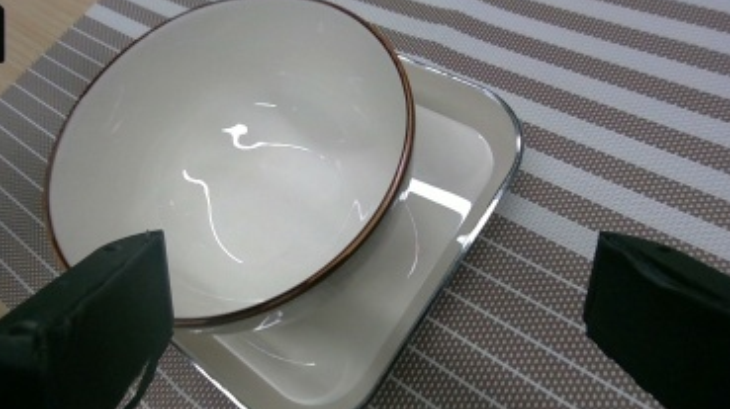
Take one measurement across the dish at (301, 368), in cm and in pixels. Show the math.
Physical size ≈ 15.7 cm
Edge pixels: (240, 404), (498, 97)
Apparent size = √((498 - 240)² + (404 - 97)²) = 401 px
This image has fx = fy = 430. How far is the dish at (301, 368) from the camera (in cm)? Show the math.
Depth = focal length × physical size / apparent size = 430 × 15.7 / 401 = 16.8 cm
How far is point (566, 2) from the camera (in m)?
0.210
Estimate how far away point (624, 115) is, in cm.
18.0
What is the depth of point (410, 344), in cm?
15.9
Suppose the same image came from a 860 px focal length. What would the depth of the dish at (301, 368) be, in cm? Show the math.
Depth = focal length × physical size / apparent size = 860 × 15.7 / 401 = 33.7 cm
